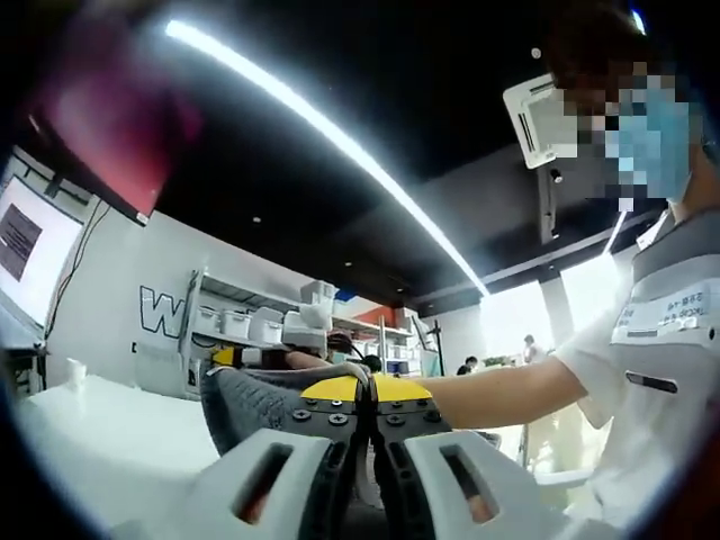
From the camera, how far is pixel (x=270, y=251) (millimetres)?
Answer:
3355 millimetres
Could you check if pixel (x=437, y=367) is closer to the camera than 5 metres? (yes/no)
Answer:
yes
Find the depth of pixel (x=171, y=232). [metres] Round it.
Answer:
2.18 metres
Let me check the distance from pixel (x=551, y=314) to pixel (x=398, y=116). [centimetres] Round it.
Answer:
531 centimetres
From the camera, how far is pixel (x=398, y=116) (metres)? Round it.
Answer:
1.91 metres
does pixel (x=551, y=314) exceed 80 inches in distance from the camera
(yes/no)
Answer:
yes
